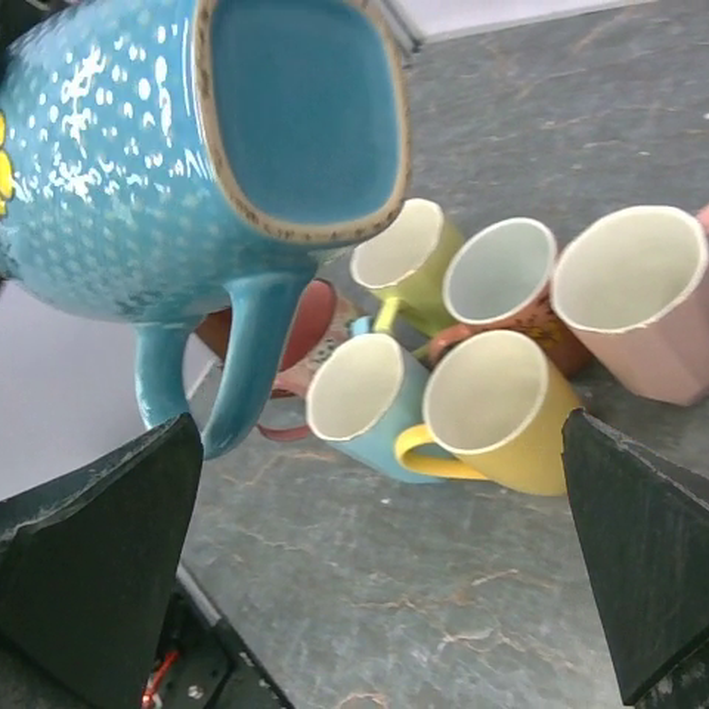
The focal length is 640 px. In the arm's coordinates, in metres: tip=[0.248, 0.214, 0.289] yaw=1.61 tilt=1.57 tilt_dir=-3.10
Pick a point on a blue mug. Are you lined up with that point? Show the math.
Blue mug: at (183, 161)
Spot straight below the gripper: (704, 664)
Gap right in the image ≈ 0.009 m (measured parallel to the ground, though from here the point appears left of the landing spot)
Gap up in the image ≈ 0.017 m
Image right, in the arm's axes = (cos(yaw), sin(yaw)) = (cos(1.61), sin(1.61)) = (-0.039, 0.999)
Image up, in the arm's axes = (-sin(yaw), cos(yaw)) = (-0.999, -0.039)
Move = gap right × image right + gap up × image up = 0.009 × (-0.039, 0.999) + 0.017 × (-0.999, -0.039) = (-0.017, 0.008) m
New position = tip + move = (0.248, 0.214) + (-0.017, 0.008) = (0.231, 0.222) m
Distance to move = √((-0.017)² + 0.008²) = 0.019 m
Lined up (within 0.02 m)? 0.019 < 0.02, so yes
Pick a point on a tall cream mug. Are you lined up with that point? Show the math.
Tall cream mug: at (644, 294)
Spot straight below the gripper: (704, 664)
Gap right in the image ≈ 0.039 m (measured parallel to the ground, though from here the point appears left of the landing spot)
Gap up in the image ≈ 0.185 m
Image right, in the arm's axes = (cos(yaw), sin(yaw)) = (cos(1.61), sin(1.61)) = (-0.039, 0.999)
Image up, in the arm's axes = (-sin(yaw), cos(yaw)) = (-0.999, -0.039)
Move = gap right × image right + gap up × image up = 0.039 × (-0.039, 0.999) + 0.185 × (-0.999, -0.039) = (-0.186, 0.032) m
New position = tip + move = (0.248, 0.214) + (-0.186, 0.032) = (0.062, 0.246) m
Distance to move = √((-0.186)² + 0.032²) = 0.189 m
Lined up (within 0.02 m)? 0.189 ≥ 0.02, so no
